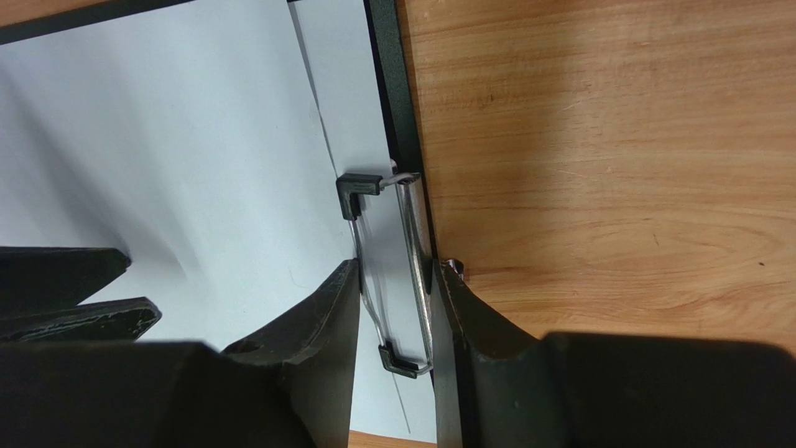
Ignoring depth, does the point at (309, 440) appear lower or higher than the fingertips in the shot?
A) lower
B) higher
A
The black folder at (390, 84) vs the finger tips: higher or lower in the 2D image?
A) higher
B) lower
A
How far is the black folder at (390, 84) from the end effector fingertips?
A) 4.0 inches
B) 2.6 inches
B
